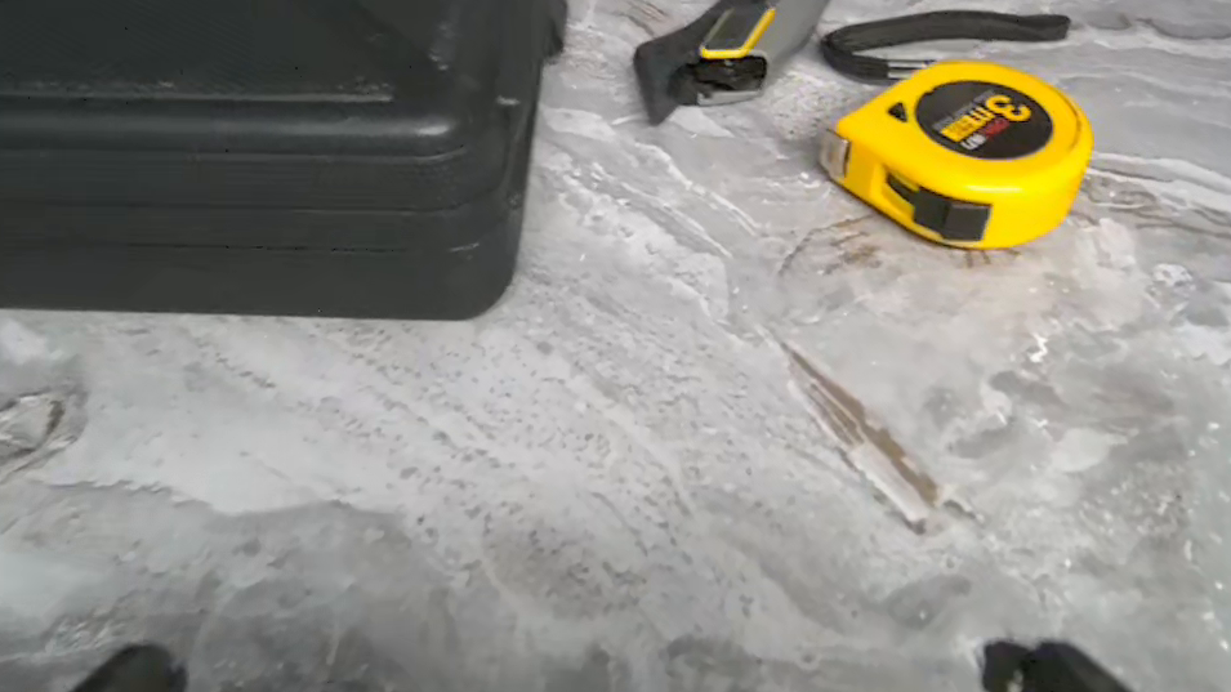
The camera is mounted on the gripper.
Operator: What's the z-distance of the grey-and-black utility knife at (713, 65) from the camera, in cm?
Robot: approximately 27.7 cm
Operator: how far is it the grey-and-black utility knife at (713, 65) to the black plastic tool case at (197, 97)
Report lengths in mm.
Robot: approximately 152 mm
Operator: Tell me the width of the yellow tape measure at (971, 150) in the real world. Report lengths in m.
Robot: approximately 0.057 m
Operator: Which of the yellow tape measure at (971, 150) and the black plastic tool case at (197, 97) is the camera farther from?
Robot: the yellow tape measure
